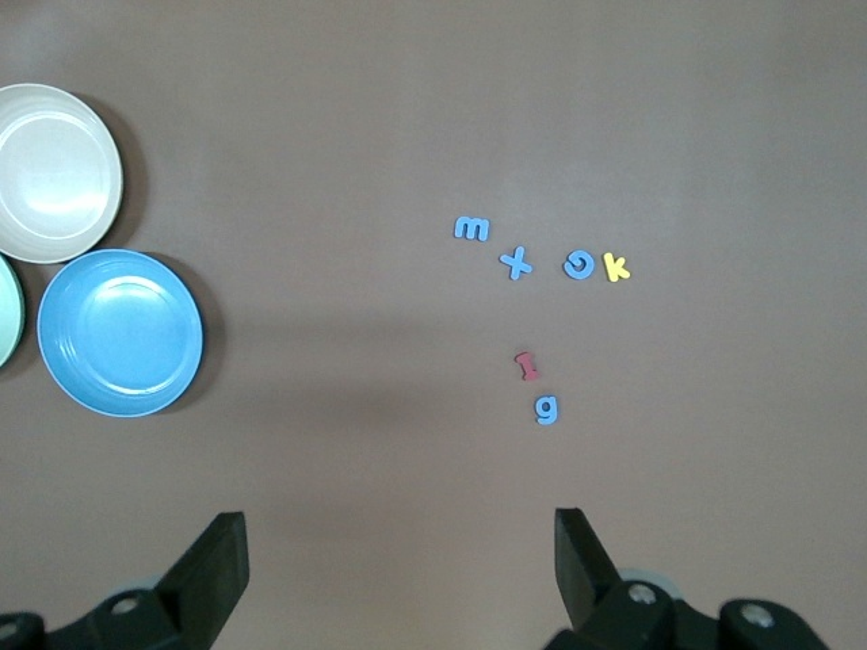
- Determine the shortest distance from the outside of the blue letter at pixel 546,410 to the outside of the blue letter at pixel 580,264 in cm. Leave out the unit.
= 13.7
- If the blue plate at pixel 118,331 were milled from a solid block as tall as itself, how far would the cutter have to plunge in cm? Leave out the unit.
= 1.8
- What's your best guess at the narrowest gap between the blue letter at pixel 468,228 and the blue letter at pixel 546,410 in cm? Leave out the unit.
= 19.1
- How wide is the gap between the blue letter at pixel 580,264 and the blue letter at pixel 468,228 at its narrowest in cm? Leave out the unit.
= 9.3
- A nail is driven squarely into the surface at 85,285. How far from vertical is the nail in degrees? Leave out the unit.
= 22
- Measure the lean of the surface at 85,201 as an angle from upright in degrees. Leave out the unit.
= 88
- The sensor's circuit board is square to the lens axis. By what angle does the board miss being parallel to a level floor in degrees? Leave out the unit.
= 7
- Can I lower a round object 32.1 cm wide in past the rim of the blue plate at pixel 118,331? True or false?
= False
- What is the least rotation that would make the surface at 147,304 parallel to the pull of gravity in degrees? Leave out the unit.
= 88
